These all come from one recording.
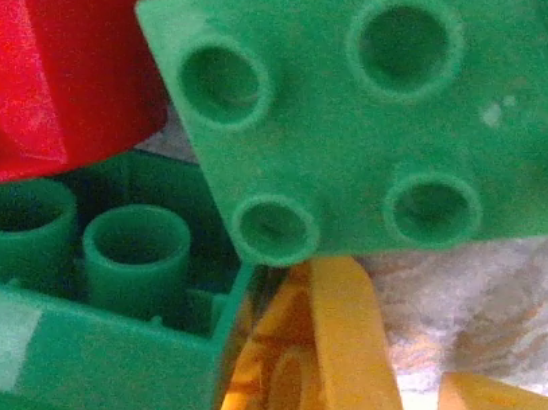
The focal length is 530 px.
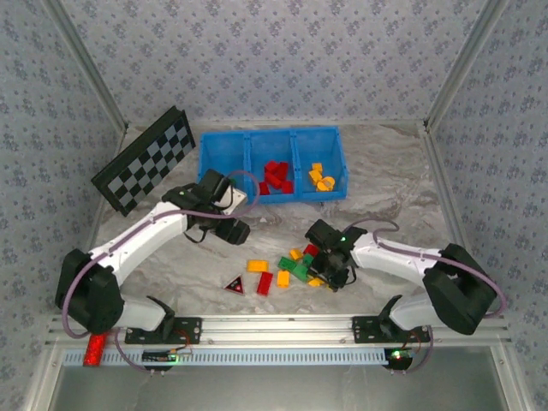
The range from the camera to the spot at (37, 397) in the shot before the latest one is 6.6 cm.
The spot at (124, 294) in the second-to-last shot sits 6.3 cm from the camera.
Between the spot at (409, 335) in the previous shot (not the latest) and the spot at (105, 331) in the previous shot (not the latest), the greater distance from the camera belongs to the spot at (409, 335) in the previous shot (not the latest).
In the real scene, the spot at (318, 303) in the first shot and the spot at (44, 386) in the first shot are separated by 3.4 cm, point to point.
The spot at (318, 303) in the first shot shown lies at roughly 6.8 cm from the camera.
